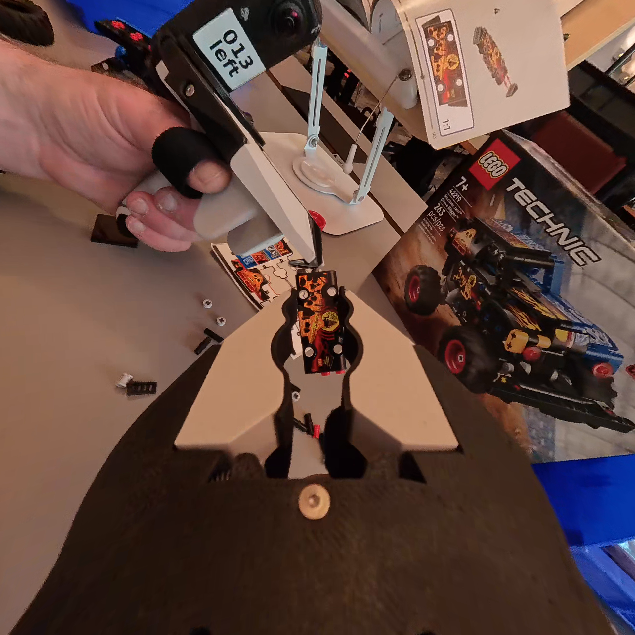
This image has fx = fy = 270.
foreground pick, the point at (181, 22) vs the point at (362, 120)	the point at (181, 22)
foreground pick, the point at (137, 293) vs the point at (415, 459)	the point at (415, 459)
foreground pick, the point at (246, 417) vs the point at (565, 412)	the point at (246, 417)
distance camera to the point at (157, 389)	19 centimetres
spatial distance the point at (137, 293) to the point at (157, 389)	8 centimetres
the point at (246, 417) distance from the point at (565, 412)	27 centimetres
